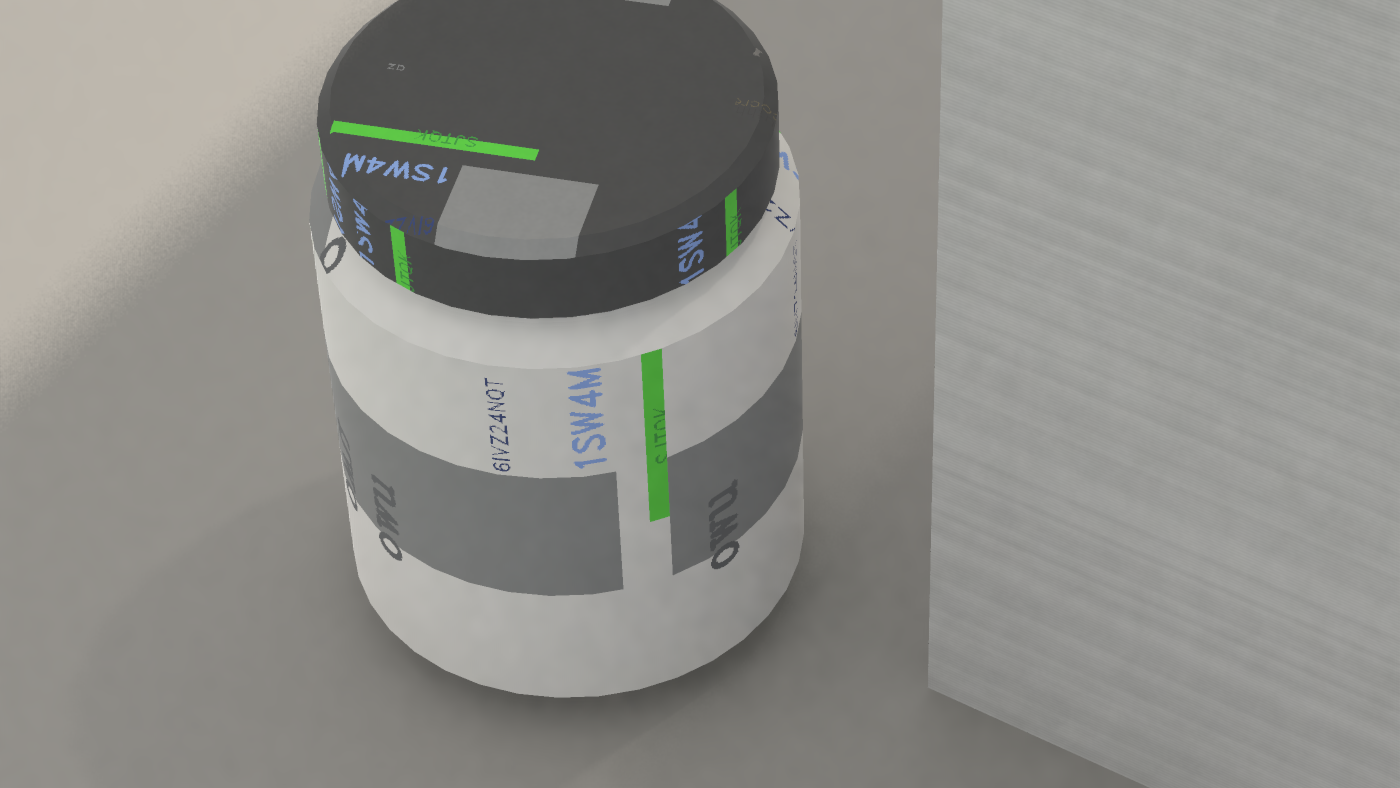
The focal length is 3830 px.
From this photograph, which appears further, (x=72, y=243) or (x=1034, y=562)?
(x=72, y=243)

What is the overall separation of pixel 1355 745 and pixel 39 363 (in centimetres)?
23.5

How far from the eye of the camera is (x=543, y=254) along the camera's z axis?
52.2 cm

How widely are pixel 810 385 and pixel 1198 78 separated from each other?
16.9 cm

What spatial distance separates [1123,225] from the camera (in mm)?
501

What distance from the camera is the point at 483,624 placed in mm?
574

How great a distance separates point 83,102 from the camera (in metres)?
0.69

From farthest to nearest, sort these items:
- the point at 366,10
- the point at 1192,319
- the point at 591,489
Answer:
the point at 366,10
the point at 591,489
the point at 1192,319

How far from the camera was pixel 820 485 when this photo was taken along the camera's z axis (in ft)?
2.04

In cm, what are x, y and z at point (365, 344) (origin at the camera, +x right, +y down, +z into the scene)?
(-4.8, -0.7, 54.6)

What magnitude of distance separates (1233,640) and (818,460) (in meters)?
0.10

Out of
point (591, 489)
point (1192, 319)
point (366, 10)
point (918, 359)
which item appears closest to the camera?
point (1192, 319)

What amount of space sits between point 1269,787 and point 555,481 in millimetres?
113

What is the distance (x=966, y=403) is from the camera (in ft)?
1.78

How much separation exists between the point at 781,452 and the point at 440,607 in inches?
2.22

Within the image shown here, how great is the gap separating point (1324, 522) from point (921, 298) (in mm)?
147

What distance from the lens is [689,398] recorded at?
54.5 centimetres

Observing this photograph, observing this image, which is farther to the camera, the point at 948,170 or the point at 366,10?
the point at 366,10

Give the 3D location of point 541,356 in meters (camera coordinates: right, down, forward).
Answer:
(-0.022, -0.005, 0.533)

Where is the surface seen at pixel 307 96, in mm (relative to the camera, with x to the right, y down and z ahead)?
(-71, -54, 693)

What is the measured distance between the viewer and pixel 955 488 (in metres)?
0.56

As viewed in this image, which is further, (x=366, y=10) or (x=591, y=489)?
(x=366, y=10)

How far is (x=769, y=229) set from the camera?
548 mm
